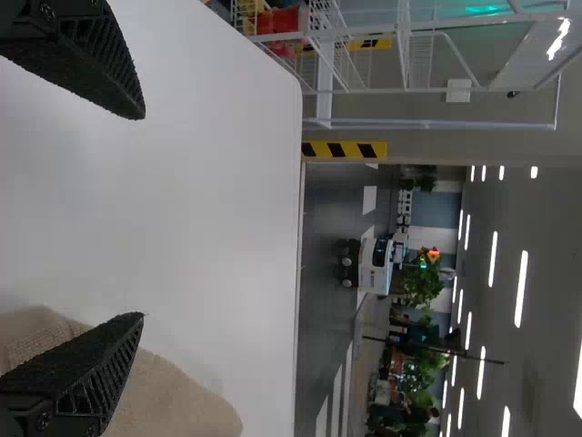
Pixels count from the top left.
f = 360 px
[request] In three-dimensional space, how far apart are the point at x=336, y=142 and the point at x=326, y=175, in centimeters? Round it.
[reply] 185 centimeters
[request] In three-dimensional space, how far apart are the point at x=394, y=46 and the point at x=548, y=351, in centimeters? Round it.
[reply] 442 centimeters
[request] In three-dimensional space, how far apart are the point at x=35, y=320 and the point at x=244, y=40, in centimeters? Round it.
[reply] 35 centimeters
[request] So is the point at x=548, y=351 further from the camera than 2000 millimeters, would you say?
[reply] Yep
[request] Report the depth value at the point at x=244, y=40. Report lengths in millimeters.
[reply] 413 millimeters
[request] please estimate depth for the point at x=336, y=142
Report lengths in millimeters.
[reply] 2198 millimeters
